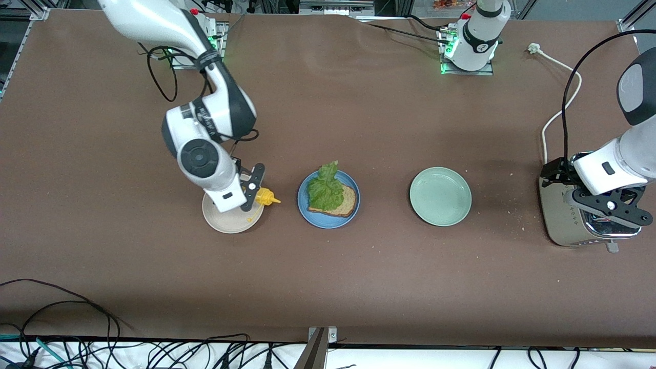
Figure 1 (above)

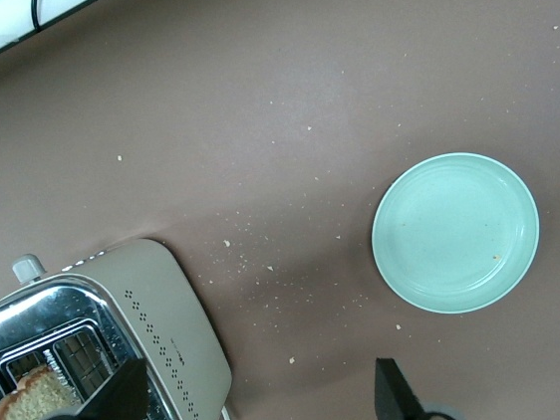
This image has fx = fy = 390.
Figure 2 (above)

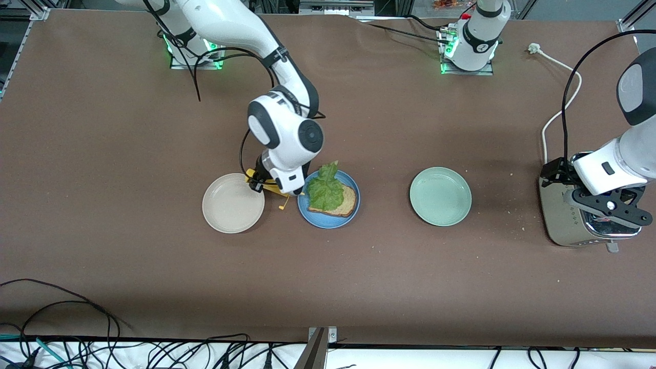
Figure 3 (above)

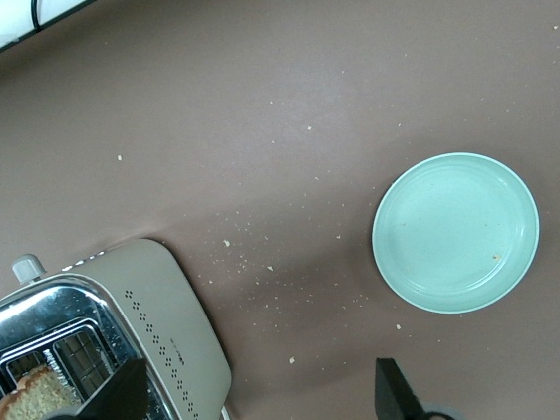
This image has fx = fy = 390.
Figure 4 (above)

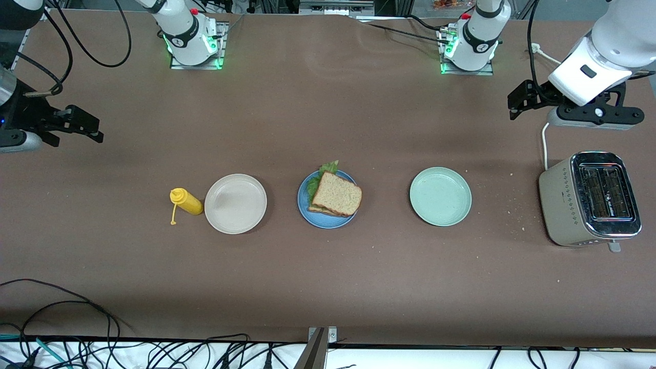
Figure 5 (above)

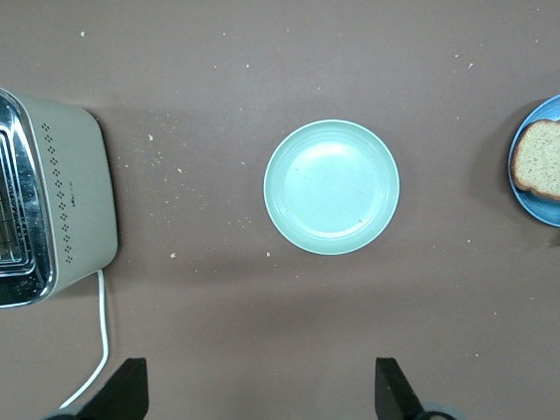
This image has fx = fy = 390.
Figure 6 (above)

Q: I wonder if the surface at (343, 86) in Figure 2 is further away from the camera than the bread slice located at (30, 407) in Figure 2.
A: Yes.
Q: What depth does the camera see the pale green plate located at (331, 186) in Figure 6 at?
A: 58.2 cm.
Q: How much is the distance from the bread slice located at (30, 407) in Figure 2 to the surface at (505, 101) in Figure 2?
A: 58.9 cm.
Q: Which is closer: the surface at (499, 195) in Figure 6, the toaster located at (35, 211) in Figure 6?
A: The toaster located at (35, 211) in Figure 6.
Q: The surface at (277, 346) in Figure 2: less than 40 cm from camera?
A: No.
